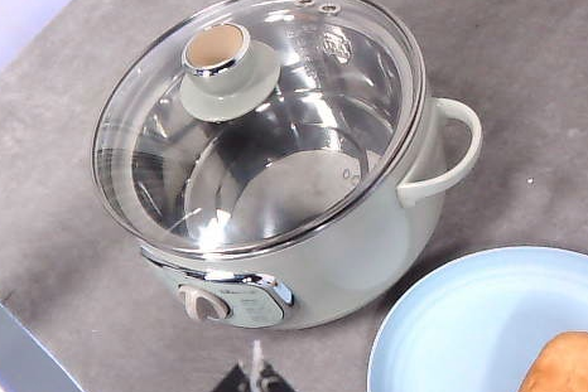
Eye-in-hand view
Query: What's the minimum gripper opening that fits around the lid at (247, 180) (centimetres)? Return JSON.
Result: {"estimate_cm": 24.0}
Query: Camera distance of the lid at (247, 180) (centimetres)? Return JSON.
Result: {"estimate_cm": 51.7}
